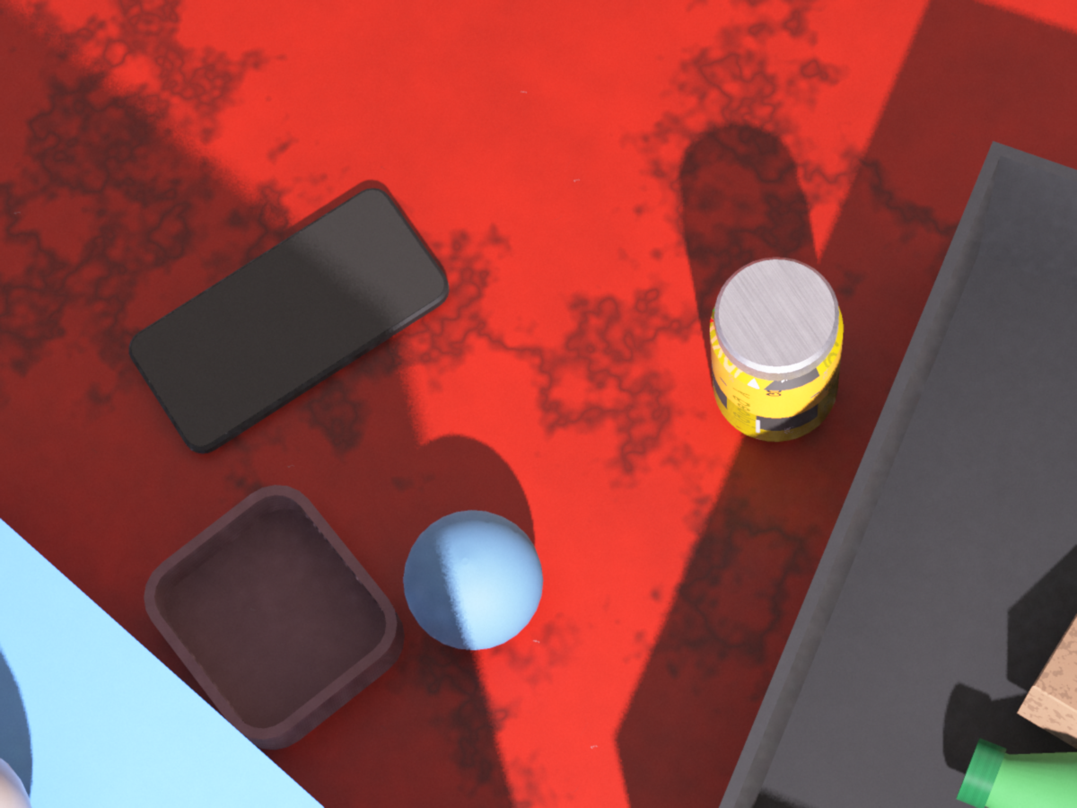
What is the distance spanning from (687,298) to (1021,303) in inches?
6.59

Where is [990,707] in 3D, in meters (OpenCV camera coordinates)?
(0.214, 0.144, 1.120)

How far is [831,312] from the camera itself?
3.571ft

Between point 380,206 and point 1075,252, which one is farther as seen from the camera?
point 380,206

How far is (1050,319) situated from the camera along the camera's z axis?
1181 mm

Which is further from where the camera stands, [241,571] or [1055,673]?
[241,571]

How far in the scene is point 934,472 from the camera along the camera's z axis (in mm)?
1161

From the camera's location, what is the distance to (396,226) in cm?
122.4

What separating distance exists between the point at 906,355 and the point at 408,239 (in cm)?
29.0

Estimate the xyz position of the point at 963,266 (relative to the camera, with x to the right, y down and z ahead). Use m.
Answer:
(0.202, -0.065, 1.123)

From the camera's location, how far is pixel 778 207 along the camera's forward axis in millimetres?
1217

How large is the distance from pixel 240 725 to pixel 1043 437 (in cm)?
41.4

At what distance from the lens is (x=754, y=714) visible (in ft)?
3.715

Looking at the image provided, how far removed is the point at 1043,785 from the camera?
106.0 centimetres

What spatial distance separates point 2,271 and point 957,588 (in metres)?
0.520

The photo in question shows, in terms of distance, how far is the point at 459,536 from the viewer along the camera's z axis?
1108 millimetres

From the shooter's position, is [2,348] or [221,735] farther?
[2,348]
